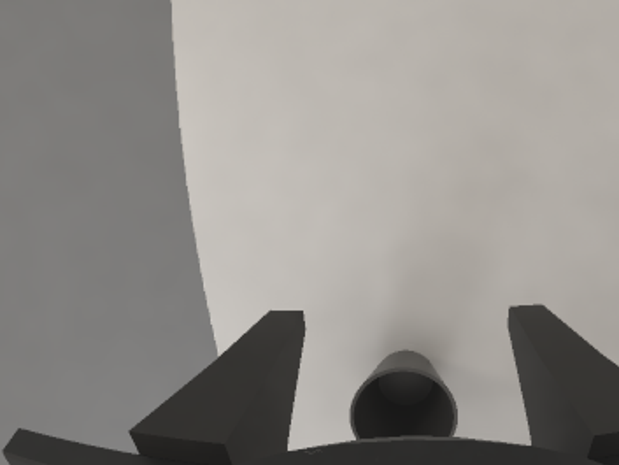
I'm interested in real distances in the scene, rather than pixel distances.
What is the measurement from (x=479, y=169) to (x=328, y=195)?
0.469ft

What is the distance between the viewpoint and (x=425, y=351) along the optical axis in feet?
1.506

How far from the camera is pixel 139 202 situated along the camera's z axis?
119.0 centimetres

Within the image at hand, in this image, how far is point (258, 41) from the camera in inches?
19.25

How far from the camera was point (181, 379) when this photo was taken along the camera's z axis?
117.4 cm

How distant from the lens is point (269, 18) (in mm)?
487

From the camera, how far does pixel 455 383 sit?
45.4 centimetres

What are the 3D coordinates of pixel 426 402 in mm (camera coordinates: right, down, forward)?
(103, 159, 443)

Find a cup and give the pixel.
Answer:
(404, 400)

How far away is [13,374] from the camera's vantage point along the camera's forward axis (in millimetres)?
1292

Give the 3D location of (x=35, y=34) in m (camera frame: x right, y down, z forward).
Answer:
(-0.823, -0.541, 1.269)

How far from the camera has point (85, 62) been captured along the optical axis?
1.227 meters
